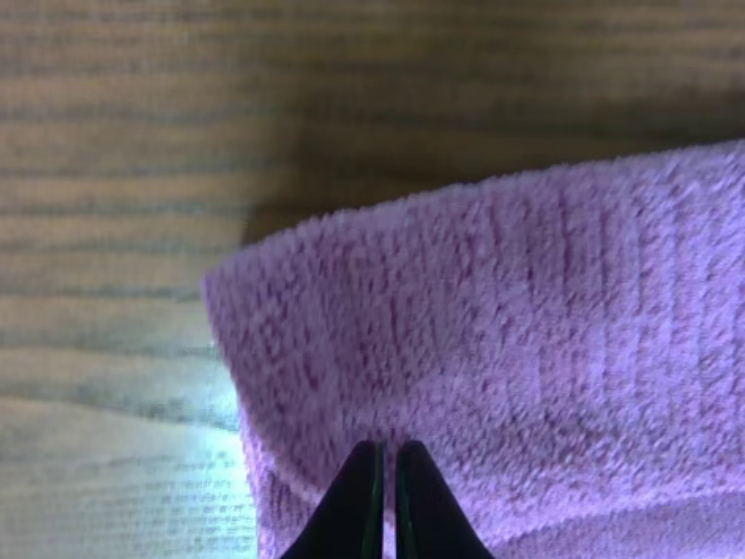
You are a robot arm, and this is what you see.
Prompt: Is the tool tip left of the purple cloth near column 600, row 322? Answer yes or no.
Response: yes

Prompt: Along the tool's pointing axis, how far past the tip is the purple cloth near column 600, row 322? (Unit: inches)
Response: approximately 1.1 in

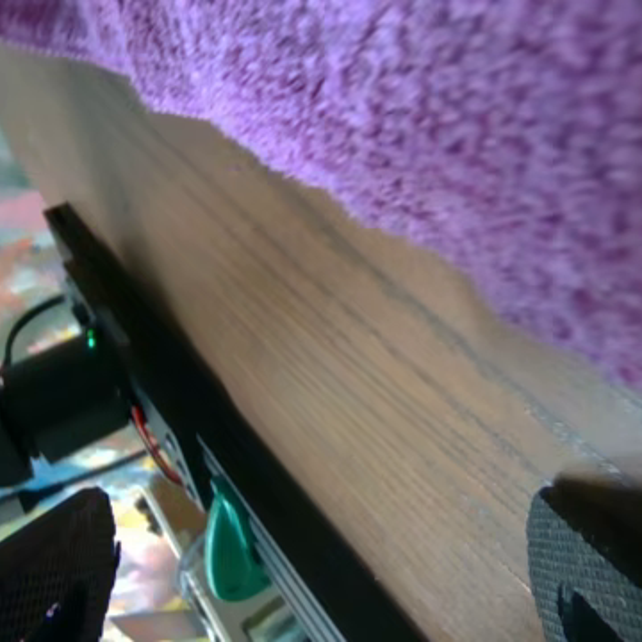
Prompt: Is the tool tip left of the purple cloth near column 628, row 150? Answer yes or no.
Response: yes

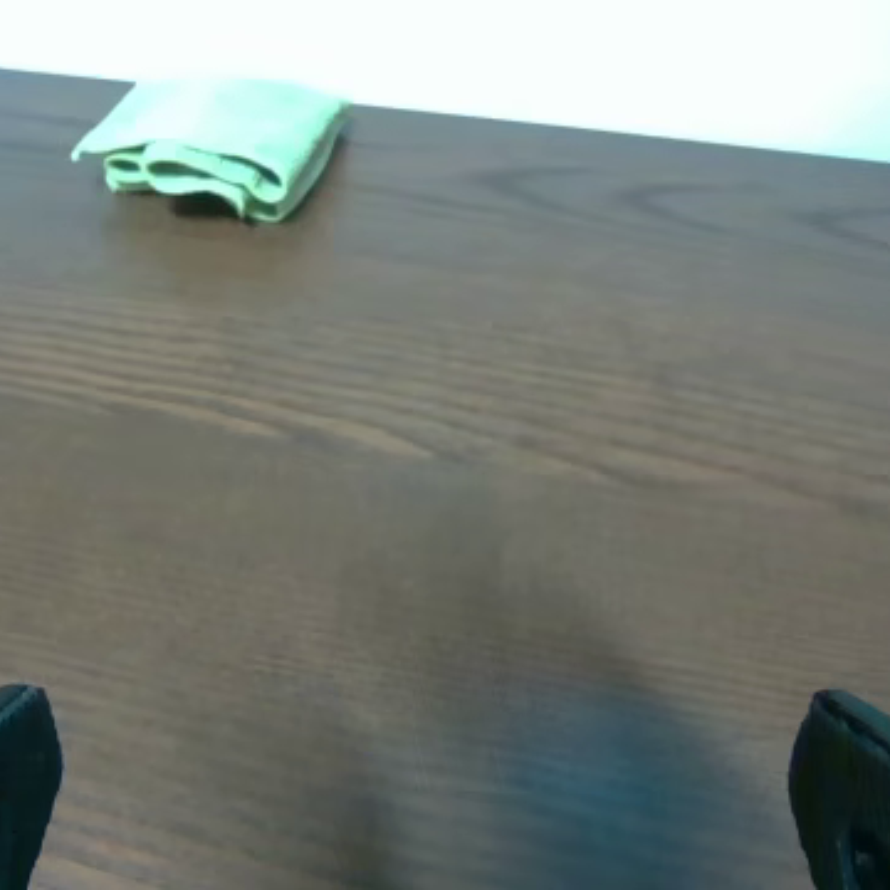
Prompt: Is the tool tip left of the cloth near column 228, row 139? Answer yes or no.
Response: no

